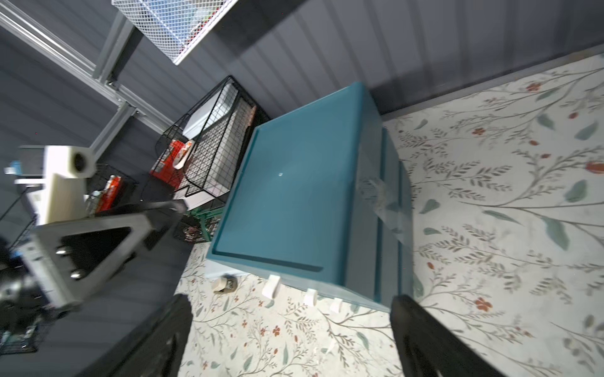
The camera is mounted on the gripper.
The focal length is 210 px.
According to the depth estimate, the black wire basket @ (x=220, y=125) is 52.8 centimetres from the camera.
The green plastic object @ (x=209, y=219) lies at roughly 62.1 centimetres from the camera.
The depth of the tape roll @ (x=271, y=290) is 22.3 centimetres.
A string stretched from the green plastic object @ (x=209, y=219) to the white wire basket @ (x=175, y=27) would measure 44.1 centimetres.
